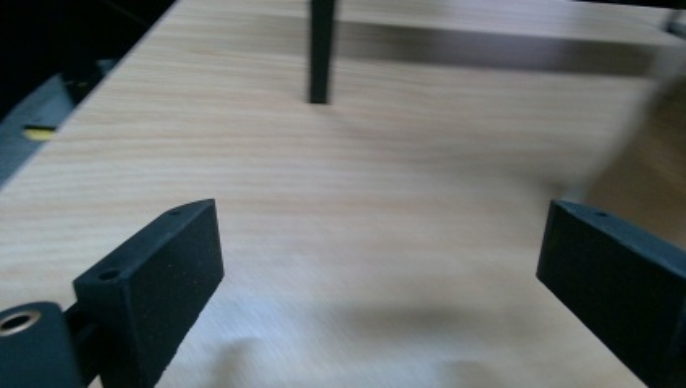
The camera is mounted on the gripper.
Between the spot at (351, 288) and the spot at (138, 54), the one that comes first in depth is the spot at (351, 288).
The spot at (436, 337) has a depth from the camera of 11 cm.
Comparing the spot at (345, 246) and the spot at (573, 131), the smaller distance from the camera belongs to the spot at (345, 246).
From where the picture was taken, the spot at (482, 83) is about 23 cm away.
